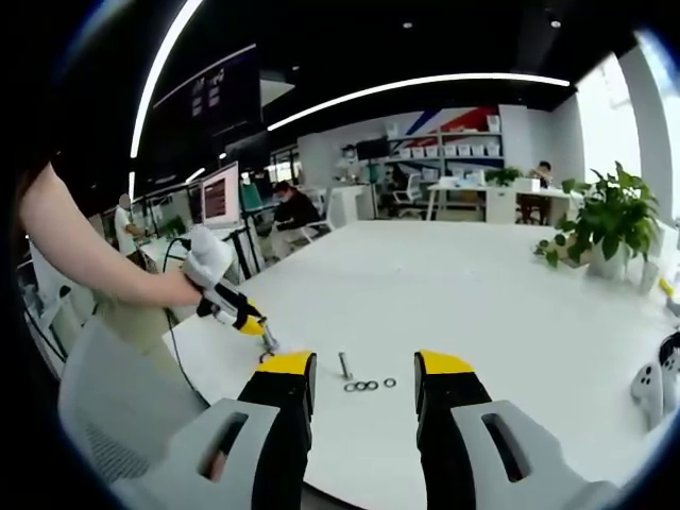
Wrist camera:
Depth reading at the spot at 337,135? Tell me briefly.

The depth is 5.64 m.

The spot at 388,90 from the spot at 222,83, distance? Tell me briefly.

Approximately 5.34 m.

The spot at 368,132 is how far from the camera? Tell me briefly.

It's 5.34 m away.

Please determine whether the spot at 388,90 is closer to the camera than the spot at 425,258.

no

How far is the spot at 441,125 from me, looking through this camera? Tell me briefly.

I'd estimate 4.53 m.

